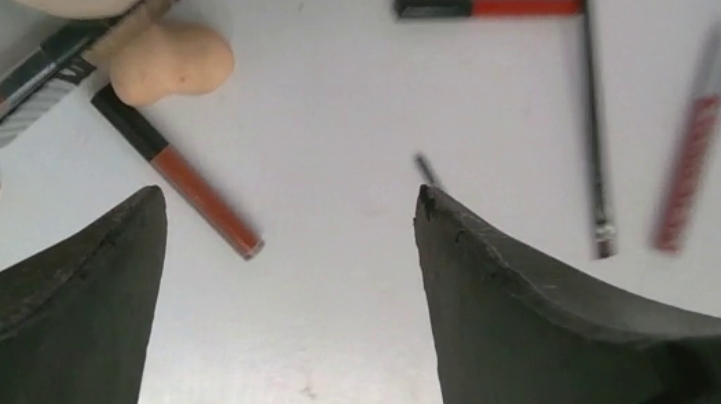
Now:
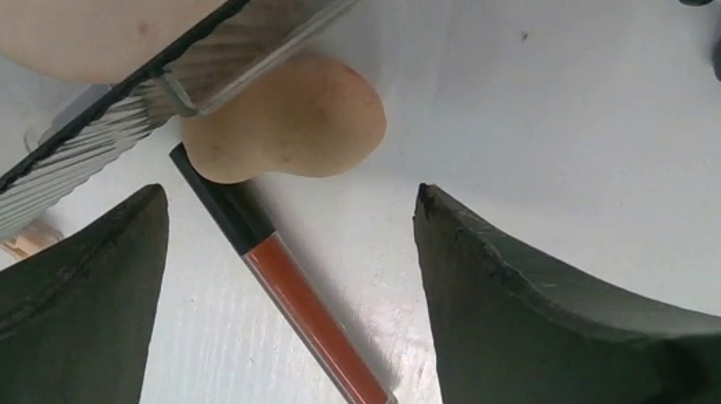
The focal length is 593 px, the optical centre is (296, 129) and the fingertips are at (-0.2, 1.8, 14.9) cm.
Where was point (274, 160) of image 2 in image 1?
[174, 81]
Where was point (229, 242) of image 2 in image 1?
[137, 152]
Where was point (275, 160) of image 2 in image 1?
[175, 81]
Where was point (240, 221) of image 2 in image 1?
[146, 135]
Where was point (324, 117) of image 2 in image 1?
[204, 53]
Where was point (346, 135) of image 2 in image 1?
[216, 65]
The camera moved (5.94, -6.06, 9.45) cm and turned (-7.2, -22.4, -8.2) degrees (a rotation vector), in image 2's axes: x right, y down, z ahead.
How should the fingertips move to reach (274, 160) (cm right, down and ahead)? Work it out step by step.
Same point in image 1: (174, 81)
Lens distortion: small
With the camera's turn undone = (174, 81) rotated by (7.2, 22.4, 8.2) degrees = (422, 4)
Disparity in y = 4 - 160 = -156 px
Pixels from centre = 4 - 129 = -125 px
Depth = (focal length × move down - pixels from centre × move ahead) / disparity = (593 × (-6.06) - (-125) × 9.45) / (-156) = (-3593.58 - (-1181.25)) / (-156) = -2412.33 / (-156) = 15.5 cm
Right of the camera = (x - centre x) × depth / focal length = (274 - 296) × 15.5 / 593 = -0.6 cm
Down from the camera = (y - centre y) × depth / focal length = (160 - 129) × 15.5 / 593 = 0.8 cm
Offset = (right, down, depth) - fingertips = (-0.6, 0.8, 15.5) - (-0.2, 1.8, 14.9) = (-0.4, -1.0, 0.6) cm
Between the fingers? maybe
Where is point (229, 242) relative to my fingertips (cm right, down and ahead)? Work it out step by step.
Same point in image 1: (137, 152)
Lens distortion: small
With the camera's turn undone = (137, 152) rotated by (7.2, 22.4, 8.2) degrees = (376, 71)
Disparity in y = 71 - 242 = -171 px
Pixels from centre = 71 - 129 = -58 px
Depth = (focal length × move down - pixels from centre × move ahead) / disparity = (593 × (-6.06) - (-58) × 9.45) / (-171) = (-3593.58 - (-548.1)) / (-171) = -3045.48 / (-171) = 17.8 cm
Right of the camera = (x - centre x) × depth / focal length = (229 - 296) × 17.8 / 593 = -2.0 cm
Down from the camera = (y - centre y) × depth / focal length = (242 - 129) × 17.8 / 593 = 3.4 cm
Offset = (right, down, depth) - fingertips = (-2.0, 3.4, 17.8) - (-0.2, 1.8, 14.9) = (-1.8, 1.6, 2.9) cm
Between the fingers? no
